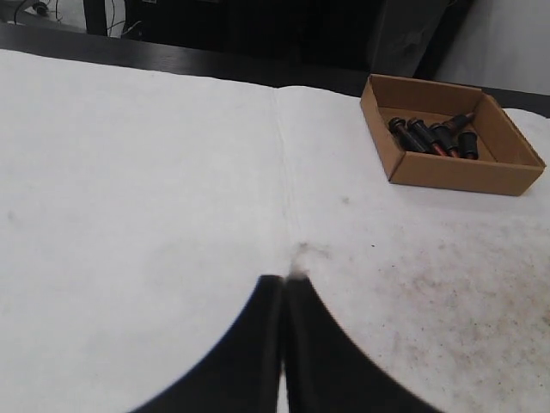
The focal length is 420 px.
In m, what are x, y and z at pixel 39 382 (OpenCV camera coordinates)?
(-0.131, 0.108, 0.239)

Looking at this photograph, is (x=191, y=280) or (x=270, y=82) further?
(x=270, y=82)

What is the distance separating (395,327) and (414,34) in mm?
1509

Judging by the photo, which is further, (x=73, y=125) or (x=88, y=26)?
(x=88, y=26)

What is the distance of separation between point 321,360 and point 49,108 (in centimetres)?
41.9

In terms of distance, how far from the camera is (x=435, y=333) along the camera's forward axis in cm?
31.0

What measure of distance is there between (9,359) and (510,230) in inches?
16.38

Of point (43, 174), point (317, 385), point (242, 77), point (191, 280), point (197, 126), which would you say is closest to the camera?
point (317, 385)

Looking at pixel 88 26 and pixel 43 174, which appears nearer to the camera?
pixel 43 174

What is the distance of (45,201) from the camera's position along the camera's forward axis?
0.330 meters

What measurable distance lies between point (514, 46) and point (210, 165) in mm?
1056

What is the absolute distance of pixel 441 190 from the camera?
436 mm

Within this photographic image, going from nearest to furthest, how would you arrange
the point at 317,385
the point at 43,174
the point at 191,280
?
the point at 317,385
the point at 191,280
the point at 43,174

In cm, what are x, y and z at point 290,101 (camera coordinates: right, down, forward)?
(1.8, -10.3, 50.3)

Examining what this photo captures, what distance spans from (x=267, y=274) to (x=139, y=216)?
0.363ft

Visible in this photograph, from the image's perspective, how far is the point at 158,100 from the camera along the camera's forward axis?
454mm

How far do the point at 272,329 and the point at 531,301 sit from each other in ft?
1.126

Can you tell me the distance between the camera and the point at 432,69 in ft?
4.987

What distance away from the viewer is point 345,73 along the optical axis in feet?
1.942

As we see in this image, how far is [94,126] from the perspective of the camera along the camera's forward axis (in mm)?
405

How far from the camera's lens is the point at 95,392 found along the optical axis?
0.240 metres

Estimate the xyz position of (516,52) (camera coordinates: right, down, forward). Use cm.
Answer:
(62.6, -35.2, 111.2)

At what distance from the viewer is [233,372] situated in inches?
2.79
